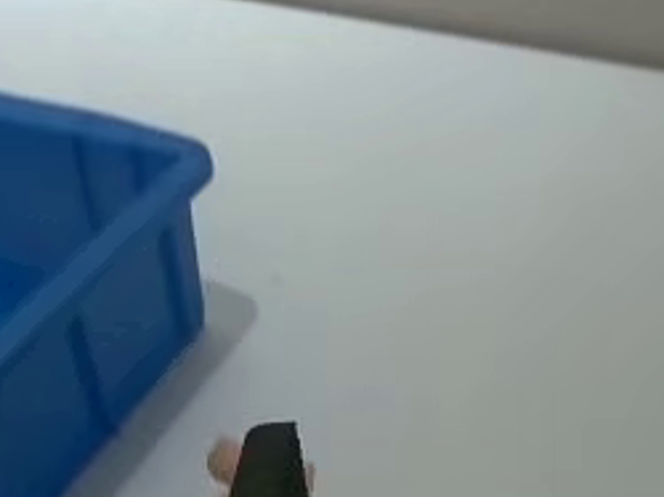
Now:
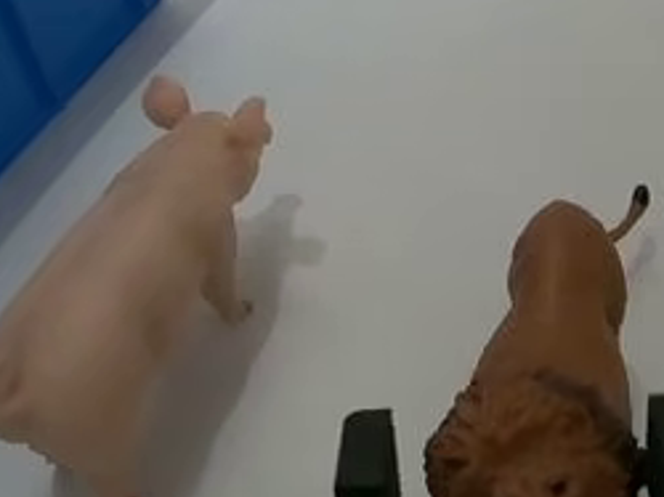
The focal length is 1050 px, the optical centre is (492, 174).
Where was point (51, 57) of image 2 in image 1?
[110, 383]
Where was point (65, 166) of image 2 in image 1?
[117, 492]
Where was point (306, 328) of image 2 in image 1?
out of view
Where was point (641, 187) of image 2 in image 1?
out of view
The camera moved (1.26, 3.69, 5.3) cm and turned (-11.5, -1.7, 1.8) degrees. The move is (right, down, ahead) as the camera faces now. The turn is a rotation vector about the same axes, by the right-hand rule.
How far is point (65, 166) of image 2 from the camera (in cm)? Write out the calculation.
In image 1: (117, 492)
Lens distortion: small
Without the rotation = (117, 492) rotated by (11.5, 1.7, -1.8) degrees = (172, 281)
Parallax in y = 281 - 166 = 115 px
Pixels from centre = 281 - 174 = 107 px
Depth = (focal length · move down - pixels from centre · move ahead) / parallax = (1050 · 3.69 - 107 · 5.3) / 115 = (3874.5 - 567.1) / 115 = 3307.4 / 115 = 28.8 cm
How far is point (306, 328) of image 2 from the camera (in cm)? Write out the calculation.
In image 1: out of view, so can't triangulate
Depth ≈ 24.5 cm
